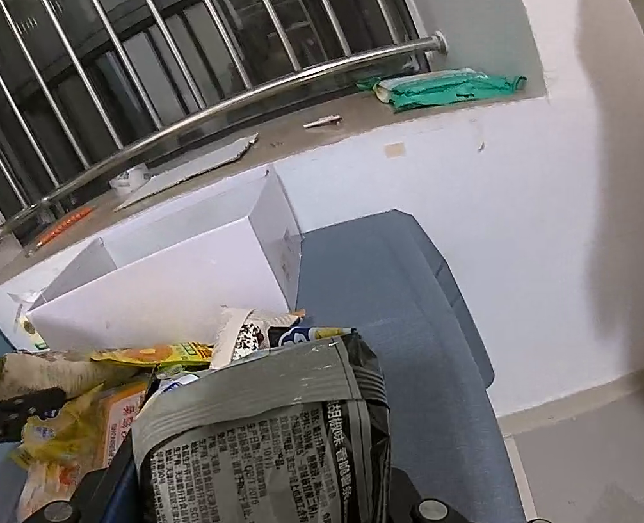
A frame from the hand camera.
Operator: Distance of the blue table at x=410, y=300 from camera < 180 mm?
Robot: No
Operator: Pick the farther one: the green packet at x=448, y=86 or the grey bag at x=259, y=461. Reply in plain English.
Robot: Comparing how far the green packet at x=448, y=86 and the grey bag at x=259, y=461 are from the camera, the farther is the green packet.
Operator: How far is the spot at pixel x=438, y=397 from where the picture was taken, in millimetres? No need to be exact. Reply in plain English.
Robot: From the viewpoint of this photo, the spot at pixel x=438, y=397 is 260 mm away.
Operator: Tell me if the spot at pixel x=148, y=184 is beyond 2000 mm from the camera.
Robot: No
Operator: how far is it the blue table at x=410, y=300 to the grey bag at x=259, y=461
In millimetres, please. No need to be exact. Reply in plain English.
Robot: In the real scene, the blue table at x=410, y=300 and the grey bag at x=259, y=461 are separated by 306 mm, point to point.
